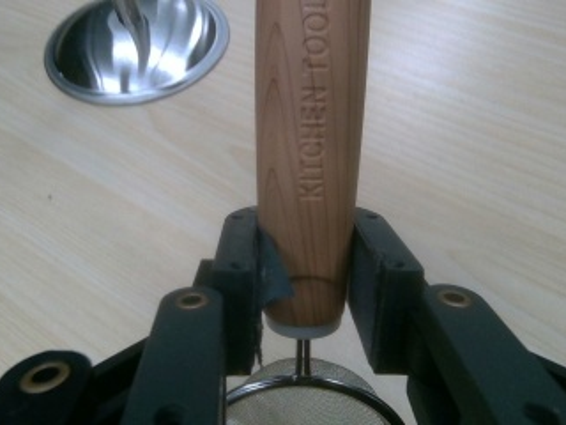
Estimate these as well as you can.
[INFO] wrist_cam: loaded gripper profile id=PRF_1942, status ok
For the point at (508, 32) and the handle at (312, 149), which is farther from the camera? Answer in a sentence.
It's the point at (508, 32).
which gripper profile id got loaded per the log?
The log shows profile PRF_1942 was loaded.
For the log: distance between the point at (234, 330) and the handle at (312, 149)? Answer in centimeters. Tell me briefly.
~4.2 centimeters
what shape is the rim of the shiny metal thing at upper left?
Its rim is round.
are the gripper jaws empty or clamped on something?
clamped on something
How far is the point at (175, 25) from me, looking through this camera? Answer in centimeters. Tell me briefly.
30.0 centimeters from the camera.
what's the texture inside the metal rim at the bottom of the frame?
fine wire mesh
